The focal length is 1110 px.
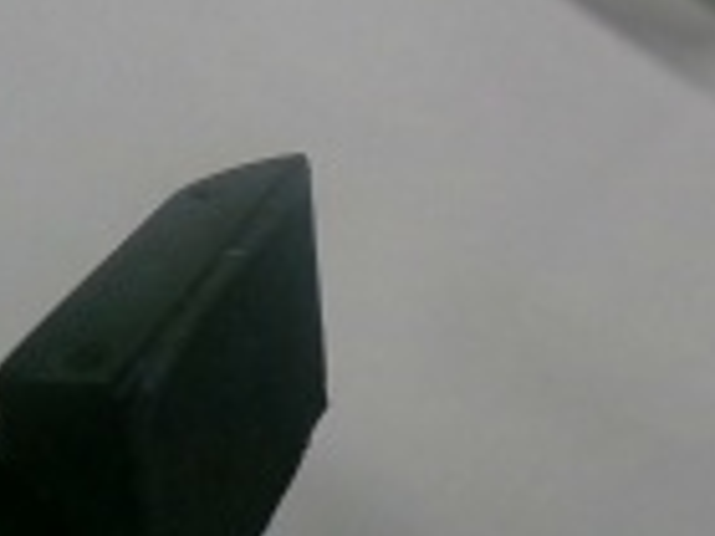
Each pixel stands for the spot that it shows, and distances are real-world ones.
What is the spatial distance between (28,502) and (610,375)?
0.151 m

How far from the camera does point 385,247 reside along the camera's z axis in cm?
22.7

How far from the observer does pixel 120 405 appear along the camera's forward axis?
0.232 feet

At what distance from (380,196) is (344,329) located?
2.8cm

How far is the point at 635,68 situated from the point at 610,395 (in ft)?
0.219

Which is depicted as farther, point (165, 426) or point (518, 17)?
point (518, 17)

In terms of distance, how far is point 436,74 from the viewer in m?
0.232

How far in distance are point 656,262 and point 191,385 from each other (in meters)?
0.151

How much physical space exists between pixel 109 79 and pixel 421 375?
95mm

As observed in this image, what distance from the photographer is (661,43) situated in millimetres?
220

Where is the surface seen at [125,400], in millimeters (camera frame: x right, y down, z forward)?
(-13, 8, 71)

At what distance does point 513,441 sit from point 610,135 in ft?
0.208

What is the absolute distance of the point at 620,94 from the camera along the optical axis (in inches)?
8.66

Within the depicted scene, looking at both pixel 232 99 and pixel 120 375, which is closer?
pixel 120 375

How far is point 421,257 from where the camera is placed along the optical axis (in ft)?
0.738

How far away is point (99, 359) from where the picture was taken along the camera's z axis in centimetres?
7.3

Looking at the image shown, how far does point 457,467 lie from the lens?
0.704 ft

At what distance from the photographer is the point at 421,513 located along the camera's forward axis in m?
0.215

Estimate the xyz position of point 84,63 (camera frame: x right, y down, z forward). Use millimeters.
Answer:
(-57, -45, 256)

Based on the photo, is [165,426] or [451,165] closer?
[165,426]

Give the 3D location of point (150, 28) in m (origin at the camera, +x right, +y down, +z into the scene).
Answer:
(-0.043, -0.053, 0.253)
